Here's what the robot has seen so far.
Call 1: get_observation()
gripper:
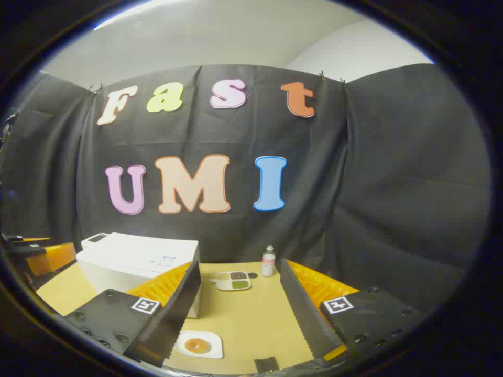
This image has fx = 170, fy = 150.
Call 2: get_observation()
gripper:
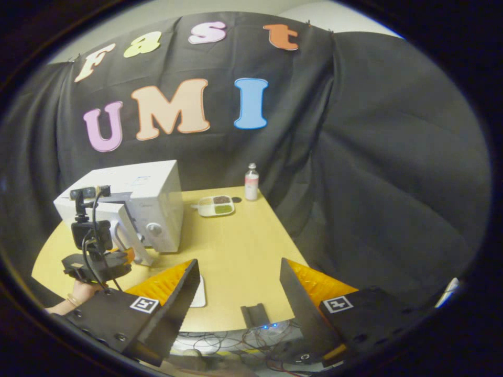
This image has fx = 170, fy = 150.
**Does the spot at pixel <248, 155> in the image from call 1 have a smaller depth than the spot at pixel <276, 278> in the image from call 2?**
no

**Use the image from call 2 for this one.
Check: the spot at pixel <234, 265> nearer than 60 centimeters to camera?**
yes

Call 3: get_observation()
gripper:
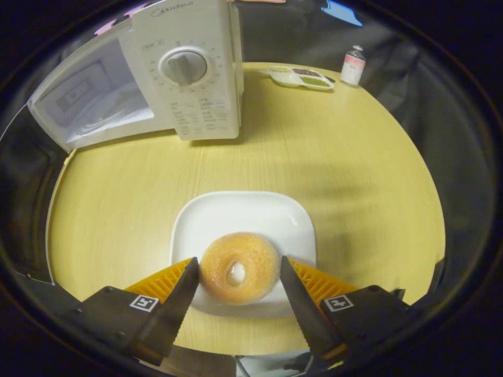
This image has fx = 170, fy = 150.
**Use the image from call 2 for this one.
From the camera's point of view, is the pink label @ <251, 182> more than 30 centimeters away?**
yes

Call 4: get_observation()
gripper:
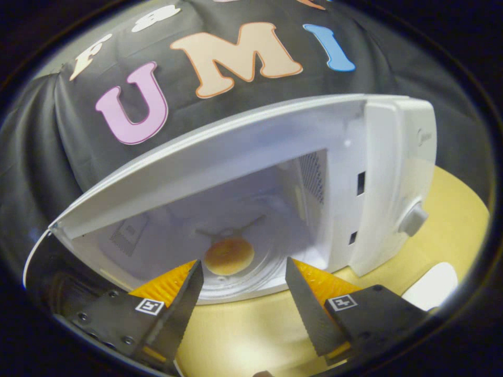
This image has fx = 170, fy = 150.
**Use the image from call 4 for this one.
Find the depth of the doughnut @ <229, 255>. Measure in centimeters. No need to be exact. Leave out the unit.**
24

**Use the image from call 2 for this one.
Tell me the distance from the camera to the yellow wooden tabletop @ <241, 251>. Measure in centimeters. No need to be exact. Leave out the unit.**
50

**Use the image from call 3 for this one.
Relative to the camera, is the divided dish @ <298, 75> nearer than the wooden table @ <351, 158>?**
no

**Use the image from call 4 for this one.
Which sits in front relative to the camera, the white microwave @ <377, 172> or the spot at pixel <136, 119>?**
white microwave @ <377, 172>

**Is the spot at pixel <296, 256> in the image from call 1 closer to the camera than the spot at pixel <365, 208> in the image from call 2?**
no

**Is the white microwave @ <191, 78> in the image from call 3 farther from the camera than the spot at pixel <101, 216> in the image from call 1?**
no

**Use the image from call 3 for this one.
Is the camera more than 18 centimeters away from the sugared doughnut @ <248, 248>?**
no

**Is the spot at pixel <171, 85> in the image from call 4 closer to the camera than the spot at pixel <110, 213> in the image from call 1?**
yes

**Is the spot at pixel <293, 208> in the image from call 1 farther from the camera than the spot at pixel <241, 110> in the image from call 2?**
yes

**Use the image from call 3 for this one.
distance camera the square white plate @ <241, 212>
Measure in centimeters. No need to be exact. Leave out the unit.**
18

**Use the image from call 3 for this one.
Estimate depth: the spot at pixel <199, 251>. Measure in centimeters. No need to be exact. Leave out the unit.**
16

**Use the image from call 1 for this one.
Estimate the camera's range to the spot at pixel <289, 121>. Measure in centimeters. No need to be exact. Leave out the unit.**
82

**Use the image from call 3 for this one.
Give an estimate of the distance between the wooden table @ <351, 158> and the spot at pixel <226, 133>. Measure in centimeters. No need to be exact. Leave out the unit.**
18

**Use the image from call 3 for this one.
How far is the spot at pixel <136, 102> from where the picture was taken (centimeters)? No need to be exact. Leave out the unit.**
22

